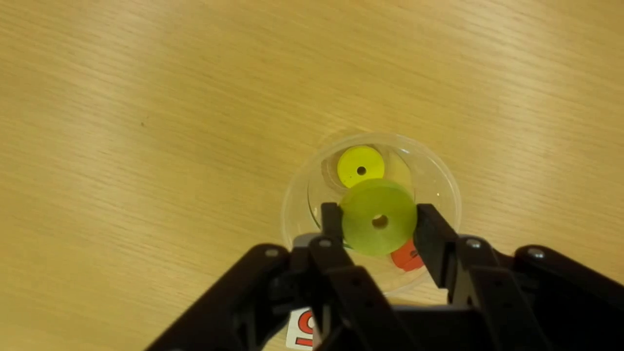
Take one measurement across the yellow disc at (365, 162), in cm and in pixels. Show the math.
Real span ~ 3.7 cm
Edges: (337, 171), (382, 157)
Span in the image = sqrt((382 - 337)**2 + (171 - 157)**2) = 47 px
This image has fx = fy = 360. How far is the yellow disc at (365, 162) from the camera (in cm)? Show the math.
Depth = focal length * real span / span in the image = 360 * 3.7 / 47 = 28.3 cm
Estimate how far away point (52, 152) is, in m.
0.295
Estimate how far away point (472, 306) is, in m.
0.096
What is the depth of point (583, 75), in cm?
26.8
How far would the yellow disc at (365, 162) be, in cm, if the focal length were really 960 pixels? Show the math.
Depth = focal length * real span / span in the image = 960 * 3.7 / 47 = 75.6 cm
